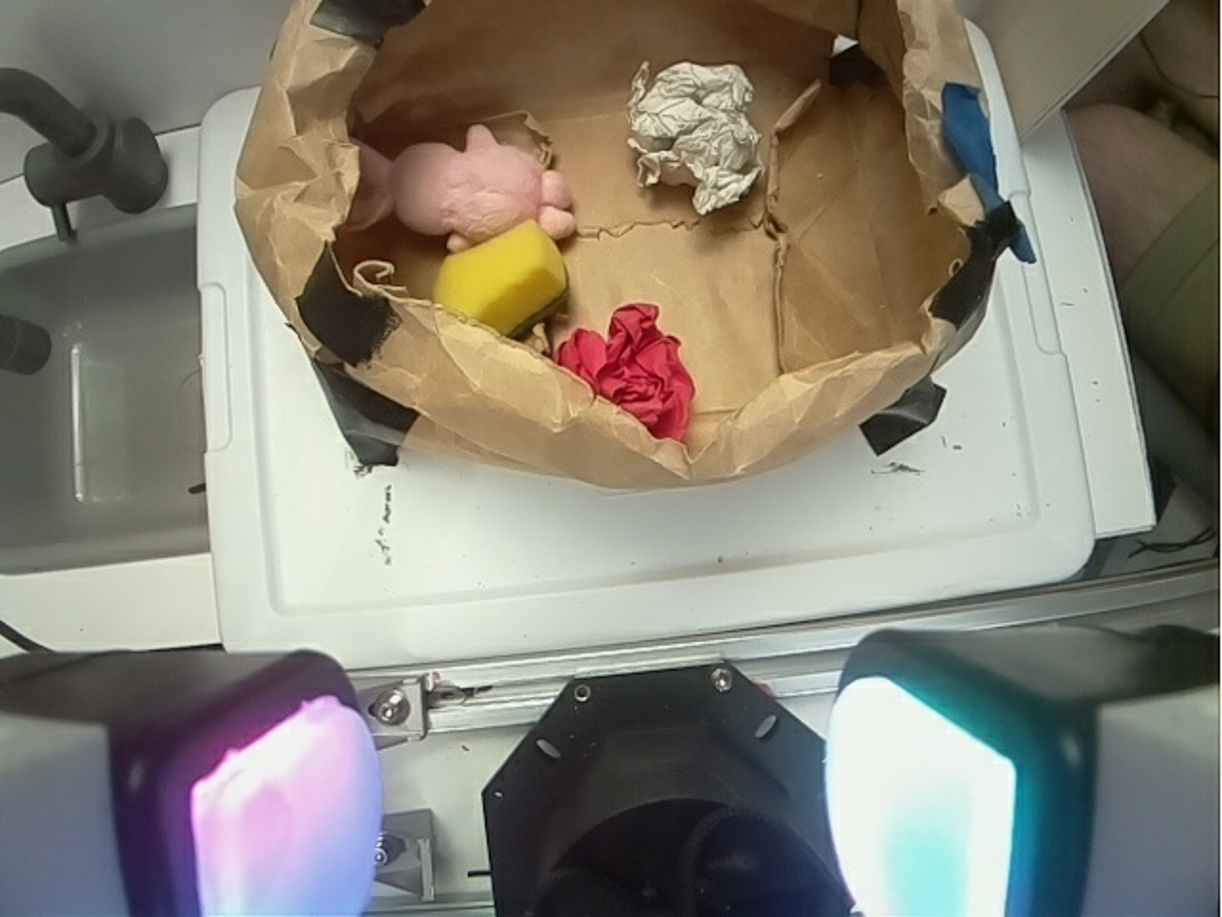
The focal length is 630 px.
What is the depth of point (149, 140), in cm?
31.5
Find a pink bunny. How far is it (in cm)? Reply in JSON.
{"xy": [468, 195], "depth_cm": 25.9}
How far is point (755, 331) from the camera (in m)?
0.286
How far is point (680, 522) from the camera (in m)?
0.285
